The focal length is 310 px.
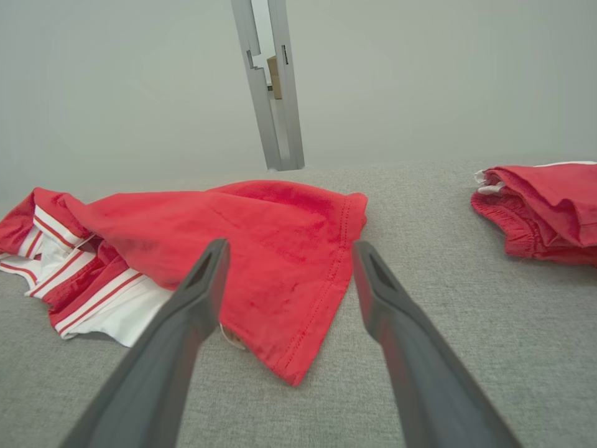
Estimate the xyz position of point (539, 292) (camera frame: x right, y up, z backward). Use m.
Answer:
(0.163, -0.046, -0.214)

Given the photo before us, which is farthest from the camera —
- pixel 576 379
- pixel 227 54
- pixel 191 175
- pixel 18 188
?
pixel 18 188

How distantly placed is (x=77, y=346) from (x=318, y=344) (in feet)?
0.593

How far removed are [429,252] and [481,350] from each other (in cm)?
8.6

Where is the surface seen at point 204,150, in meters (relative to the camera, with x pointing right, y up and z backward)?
(-0.234, 0.182, -0.749)

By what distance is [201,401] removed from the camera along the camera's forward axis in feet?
0.586

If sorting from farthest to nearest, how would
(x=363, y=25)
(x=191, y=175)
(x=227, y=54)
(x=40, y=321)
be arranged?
1. (x=191, y=175)
2. (x=227, y=54)
3. (x=363, y=25)
4. (x=40, y=321)

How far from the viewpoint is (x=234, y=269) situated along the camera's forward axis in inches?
8.24

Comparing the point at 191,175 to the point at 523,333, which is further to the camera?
the point at 191,175

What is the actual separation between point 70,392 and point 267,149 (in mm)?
627

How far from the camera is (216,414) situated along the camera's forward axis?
0.173 metres

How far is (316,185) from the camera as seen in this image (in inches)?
15.16

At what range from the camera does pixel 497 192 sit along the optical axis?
27.6 centimetres

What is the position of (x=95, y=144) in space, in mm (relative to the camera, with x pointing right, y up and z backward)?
(-532, 210, -759)

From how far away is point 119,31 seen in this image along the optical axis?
23.90 inches

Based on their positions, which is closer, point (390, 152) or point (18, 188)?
point (390, 152)

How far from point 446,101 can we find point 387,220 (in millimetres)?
478

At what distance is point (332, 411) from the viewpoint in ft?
0.552

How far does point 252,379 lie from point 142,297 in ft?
0.391

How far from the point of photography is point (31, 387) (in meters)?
0.195

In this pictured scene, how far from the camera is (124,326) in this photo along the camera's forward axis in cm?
21.4

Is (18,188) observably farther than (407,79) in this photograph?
Yes

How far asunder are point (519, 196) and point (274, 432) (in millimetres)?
250
